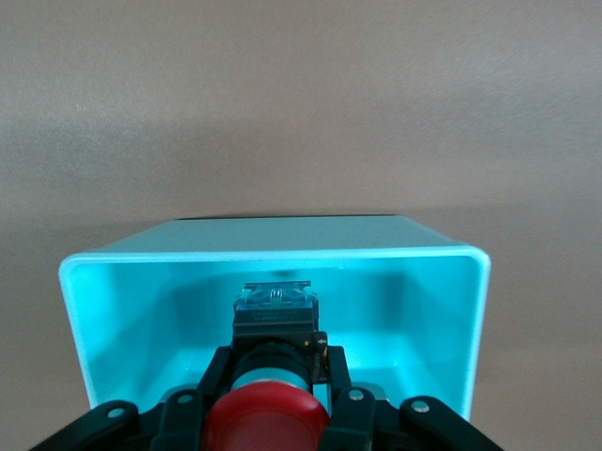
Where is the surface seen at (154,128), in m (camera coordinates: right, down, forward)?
(-0.074, -0.050, 0.179)

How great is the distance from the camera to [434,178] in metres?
0.186

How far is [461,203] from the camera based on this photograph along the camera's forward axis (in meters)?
0.190

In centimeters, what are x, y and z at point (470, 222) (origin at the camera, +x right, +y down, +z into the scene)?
(8.8, -0.4, 19.3)

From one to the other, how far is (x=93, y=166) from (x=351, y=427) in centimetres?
17.2

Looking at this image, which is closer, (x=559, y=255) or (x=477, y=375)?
(x=559, y=255)

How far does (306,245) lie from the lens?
12.9cm

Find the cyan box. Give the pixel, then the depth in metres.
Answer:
[274, 256], 0.122 metres

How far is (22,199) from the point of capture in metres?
0.189

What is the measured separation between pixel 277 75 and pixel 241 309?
0.359 ft

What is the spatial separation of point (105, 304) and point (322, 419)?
96 millimetres

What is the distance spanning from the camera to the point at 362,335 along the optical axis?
21.1 cm

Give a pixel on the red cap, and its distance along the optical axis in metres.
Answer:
(265,419), 0.103 metres

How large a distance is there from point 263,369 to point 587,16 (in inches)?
8.16

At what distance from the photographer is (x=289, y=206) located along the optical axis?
190 mm

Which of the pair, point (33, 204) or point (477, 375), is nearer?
point (33, 204)

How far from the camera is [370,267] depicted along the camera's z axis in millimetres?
199

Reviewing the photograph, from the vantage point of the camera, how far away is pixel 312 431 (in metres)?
0.102
